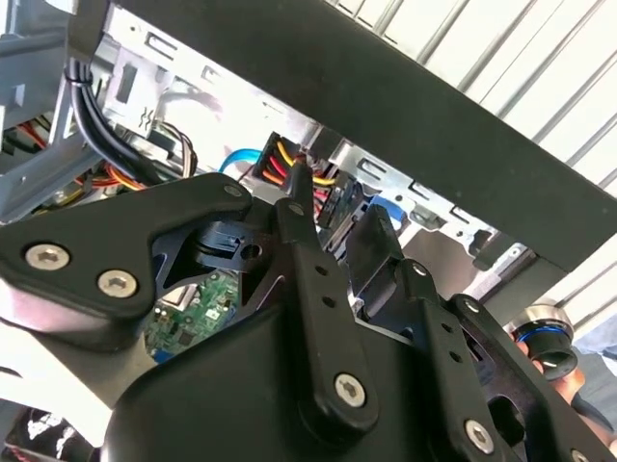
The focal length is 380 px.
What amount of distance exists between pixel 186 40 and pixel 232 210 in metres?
0.068

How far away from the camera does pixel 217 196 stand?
0.107 meters

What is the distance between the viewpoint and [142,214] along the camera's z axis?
0.281 ft

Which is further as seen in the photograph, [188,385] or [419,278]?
[419,278]

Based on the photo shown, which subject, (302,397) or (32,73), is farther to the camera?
(32,73)

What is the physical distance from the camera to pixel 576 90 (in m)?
0.298

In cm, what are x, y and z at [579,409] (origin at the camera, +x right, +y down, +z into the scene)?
(44.6, 29.7, 61.8)

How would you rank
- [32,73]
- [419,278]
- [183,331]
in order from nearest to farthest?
[419,278]
[32,73]
[183,331]

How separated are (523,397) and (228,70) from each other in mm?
135

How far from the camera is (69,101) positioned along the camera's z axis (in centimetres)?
21.1

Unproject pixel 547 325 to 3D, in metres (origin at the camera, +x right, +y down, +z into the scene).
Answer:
(0.246, 0.100, 0.388)

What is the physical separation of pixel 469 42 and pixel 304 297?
0.281m

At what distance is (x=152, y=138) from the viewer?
0.325 m

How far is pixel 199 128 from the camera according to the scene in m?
0.323

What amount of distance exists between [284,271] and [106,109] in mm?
231

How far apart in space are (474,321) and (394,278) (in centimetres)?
2.6

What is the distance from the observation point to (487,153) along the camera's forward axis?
0.144m

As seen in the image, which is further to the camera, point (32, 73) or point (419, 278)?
point (32, 73)

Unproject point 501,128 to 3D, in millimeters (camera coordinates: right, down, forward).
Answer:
(71, -37, 139)

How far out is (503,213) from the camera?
157 millimetres

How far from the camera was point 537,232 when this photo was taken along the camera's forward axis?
160 millimetres

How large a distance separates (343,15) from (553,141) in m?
0.273

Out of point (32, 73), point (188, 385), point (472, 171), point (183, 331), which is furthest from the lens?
point (183, 331)
